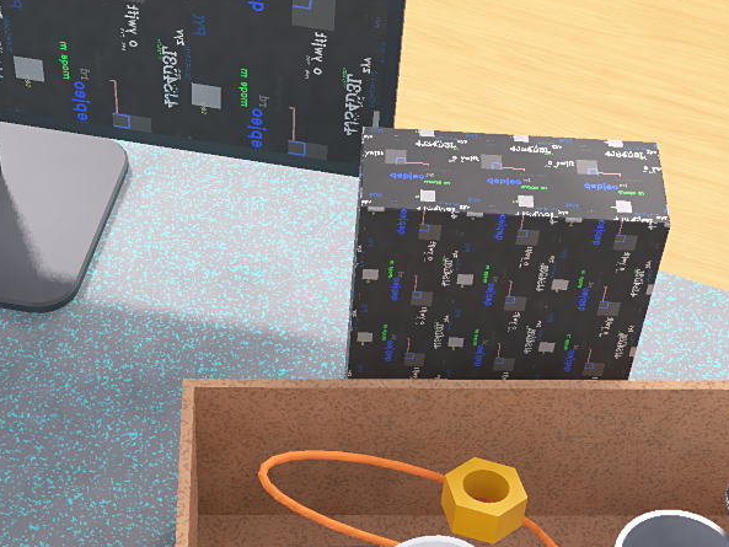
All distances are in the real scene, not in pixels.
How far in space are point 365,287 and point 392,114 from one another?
0.484ft

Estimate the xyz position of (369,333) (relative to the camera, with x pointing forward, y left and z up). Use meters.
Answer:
(0.878, -0.003, -0.034)

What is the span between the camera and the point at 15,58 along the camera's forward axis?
0.973 m

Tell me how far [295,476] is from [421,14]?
1896 millimetres

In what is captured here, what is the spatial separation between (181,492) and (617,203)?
0.882 ft

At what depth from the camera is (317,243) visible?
1081mm

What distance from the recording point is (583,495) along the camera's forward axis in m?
0.919

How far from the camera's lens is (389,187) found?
0.820 metres

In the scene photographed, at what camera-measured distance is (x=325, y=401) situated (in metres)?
0.846

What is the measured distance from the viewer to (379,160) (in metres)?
0.834

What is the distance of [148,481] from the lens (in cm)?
93.5

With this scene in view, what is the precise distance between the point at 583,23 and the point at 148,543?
1.958 m

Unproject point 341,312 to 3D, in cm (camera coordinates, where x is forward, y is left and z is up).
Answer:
(103.8, 1.5, -2.6)

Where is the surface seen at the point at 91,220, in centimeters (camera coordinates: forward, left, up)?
(107.0, 18.6, 3.6)

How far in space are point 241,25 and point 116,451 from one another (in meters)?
0.267

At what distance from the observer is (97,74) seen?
3.186ft

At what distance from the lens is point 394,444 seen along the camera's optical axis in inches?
34.47
